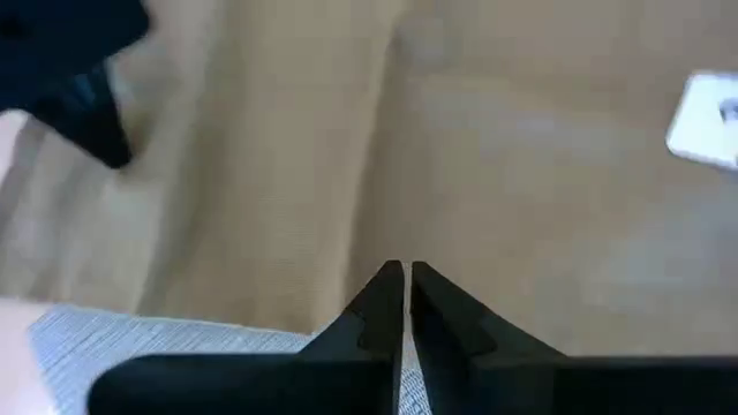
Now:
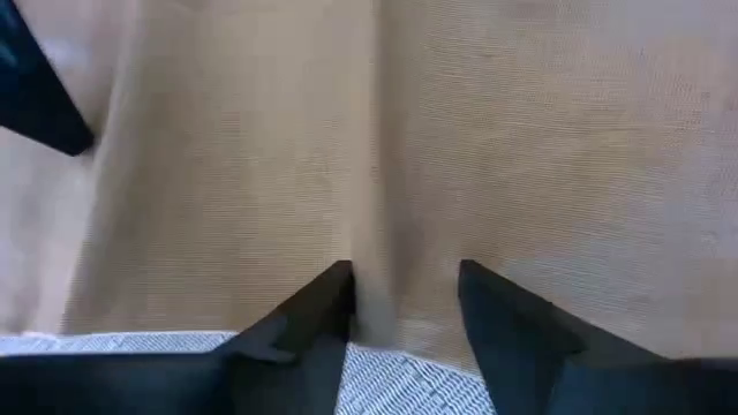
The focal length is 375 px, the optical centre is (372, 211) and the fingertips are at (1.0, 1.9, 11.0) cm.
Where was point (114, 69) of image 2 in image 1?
[162, 108]
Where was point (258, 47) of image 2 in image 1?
[283, 114]
